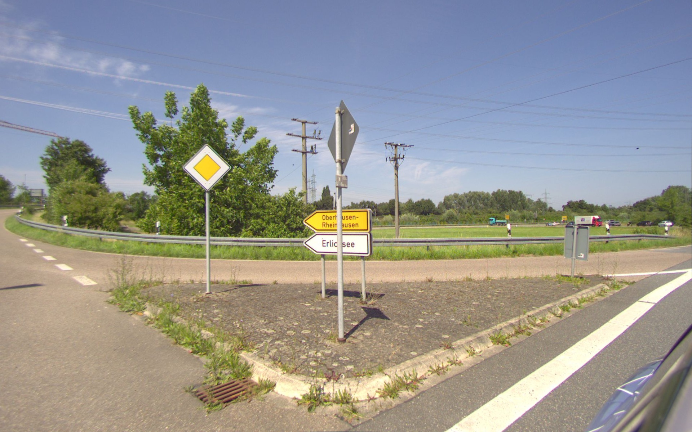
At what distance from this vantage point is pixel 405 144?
51.9 m

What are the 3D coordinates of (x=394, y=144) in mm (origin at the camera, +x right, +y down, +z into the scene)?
(7588, -9185, 50840)

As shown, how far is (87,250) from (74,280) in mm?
8612

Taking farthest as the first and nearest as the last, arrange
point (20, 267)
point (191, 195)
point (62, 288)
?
1. point (191, 195)
2. point (20, 267)
3. point (62, 288)

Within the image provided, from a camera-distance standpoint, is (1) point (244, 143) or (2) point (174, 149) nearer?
(2) point (174, 149)

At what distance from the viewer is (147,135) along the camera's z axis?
17.5 meters

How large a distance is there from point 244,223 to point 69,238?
8.54 meters

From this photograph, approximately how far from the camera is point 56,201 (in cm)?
2955

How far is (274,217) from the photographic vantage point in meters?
17.8

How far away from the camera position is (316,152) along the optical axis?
50.2 meters

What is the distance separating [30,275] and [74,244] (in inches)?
345

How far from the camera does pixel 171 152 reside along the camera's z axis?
1810 centimetres

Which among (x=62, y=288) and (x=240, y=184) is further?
(x=240, y=184)

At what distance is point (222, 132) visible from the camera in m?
20.6

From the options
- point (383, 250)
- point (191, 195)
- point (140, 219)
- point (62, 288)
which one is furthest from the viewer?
point (140, 219)

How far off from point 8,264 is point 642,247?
27821 millimetres

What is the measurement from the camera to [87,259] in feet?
41.8

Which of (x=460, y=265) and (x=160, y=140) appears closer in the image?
(x=460, y=265)

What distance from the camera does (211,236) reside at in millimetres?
16985

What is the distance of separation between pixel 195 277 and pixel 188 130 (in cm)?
1109

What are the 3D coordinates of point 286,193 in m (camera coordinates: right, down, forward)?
(-2.84, -0.93, 18.63)

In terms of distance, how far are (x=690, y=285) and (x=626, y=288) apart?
1.84 metres

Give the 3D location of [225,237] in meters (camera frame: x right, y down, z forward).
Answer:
(-4.67, 0.99, 14.45)
